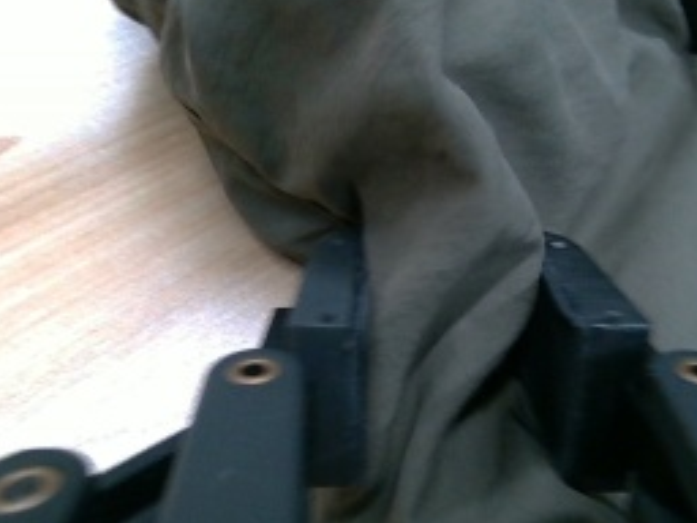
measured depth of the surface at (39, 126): 12.5 cm.
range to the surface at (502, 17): 9.1 cm.
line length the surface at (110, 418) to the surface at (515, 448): 6.6 cm.
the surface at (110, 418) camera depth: 10.1 cm.
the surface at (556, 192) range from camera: 10.1 cm.
